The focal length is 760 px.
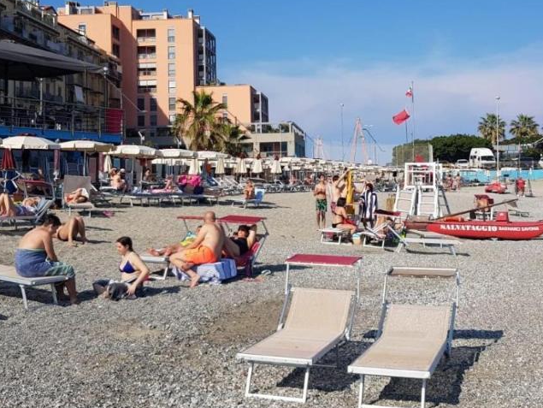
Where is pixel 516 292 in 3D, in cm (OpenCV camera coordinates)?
(387, 139, 1197)

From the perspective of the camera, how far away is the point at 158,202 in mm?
27401

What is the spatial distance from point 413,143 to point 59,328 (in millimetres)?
39340

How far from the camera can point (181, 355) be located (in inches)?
300

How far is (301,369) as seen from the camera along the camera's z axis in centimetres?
736

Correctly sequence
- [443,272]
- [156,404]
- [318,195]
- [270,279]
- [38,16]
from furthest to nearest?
[38,16] → [318,195] → [270,279] → [443,272] → [156,404]

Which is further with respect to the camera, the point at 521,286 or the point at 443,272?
the point at 521,286

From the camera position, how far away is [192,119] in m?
63.0

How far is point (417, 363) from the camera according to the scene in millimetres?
6074

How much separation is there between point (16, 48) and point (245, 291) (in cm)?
3021

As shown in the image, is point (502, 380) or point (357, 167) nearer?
point (502, 380)

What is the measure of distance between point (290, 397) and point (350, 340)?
2.12 m

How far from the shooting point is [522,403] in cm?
637

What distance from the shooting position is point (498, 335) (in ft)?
28.9

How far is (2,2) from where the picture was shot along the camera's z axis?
52346 millimetres

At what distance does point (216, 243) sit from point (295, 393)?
5477 mm

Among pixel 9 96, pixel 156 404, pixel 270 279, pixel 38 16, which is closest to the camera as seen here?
pixel 156 404

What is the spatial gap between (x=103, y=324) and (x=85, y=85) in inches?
2377

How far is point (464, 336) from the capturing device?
8738 millimetres

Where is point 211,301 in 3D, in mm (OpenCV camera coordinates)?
(-795, 1295, 10306)

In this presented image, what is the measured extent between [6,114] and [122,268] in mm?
34300

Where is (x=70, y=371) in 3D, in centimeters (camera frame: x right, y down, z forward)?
(-175, 145, 681)

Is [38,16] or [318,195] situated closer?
[318,195]
